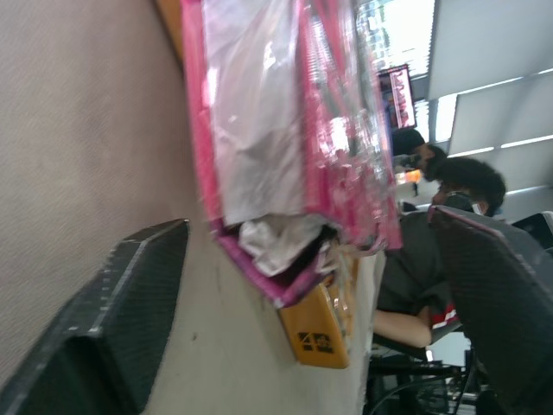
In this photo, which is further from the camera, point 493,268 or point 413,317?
point 413,317

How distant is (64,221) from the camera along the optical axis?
0.265 feet

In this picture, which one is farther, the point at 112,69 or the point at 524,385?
the point at 112,69

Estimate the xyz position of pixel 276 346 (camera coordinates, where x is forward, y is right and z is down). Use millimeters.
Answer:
(176, 0, 71)

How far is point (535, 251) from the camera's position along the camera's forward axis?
6.7 centimetres

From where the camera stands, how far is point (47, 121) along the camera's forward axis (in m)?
0.081

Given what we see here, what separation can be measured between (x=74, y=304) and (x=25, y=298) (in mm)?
20

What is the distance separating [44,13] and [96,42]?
14 mm

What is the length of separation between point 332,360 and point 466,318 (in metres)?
0.109

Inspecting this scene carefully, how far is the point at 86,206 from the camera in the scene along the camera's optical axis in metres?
0.086

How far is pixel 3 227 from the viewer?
0.228ft

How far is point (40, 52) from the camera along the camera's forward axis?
3.22 inches

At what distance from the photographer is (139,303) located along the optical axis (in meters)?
0.067

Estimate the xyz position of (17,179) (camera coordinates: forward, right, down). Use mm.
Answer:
(73, -56, -6)

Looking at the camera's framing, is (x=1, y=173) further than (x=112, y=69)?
No

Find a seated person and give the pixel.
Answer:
(404, 272)

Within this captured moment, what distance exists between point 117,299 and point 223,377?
7.2 cm

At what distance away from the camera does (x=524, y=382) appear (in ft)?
0.198
